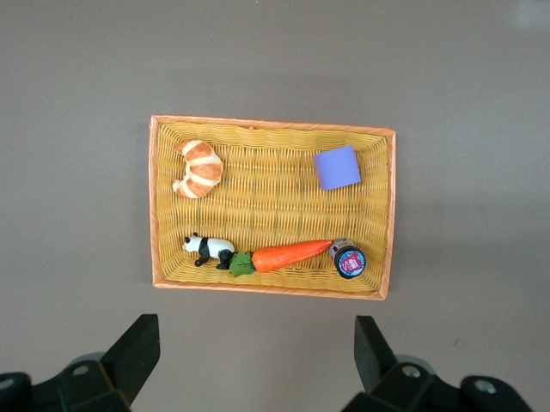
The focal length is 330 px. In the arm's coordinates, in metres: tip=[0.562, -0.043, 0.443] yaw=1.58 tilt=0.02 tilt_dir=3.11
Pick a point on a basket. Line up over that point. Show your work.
Basket: at (268, 202)
Spot straight below the gripper: (272, 227)
Gap right in the image ≈ -0.006 m
Gap up in the image ≈ 0.046 m
Image right, in the arm's axes = (cos(yaw), sin(yaw)) = (cos(1.58), sin(1.58)) = (-0.009, 1.000)
Image up, in the arm's axes = (-sin(yaw), cos(yaw)) = (-1.000, -0.009)
Move = gap right × image right + gap up × image up = -0.006 × (-0.009, 1.000) + 0.046 × (-1.000, -0.009) = (-0.046, -0.006) m
New position = tip + move = (0.562, -0.043) + (-0.046, -0.006) = (0.516, -0.049) m
Length of the move = √((-0.046)² + (-0.006)²) = 0.046 m
Lined up before the move (within 0.02 m)? 0.046 ≥ 0.02, so no
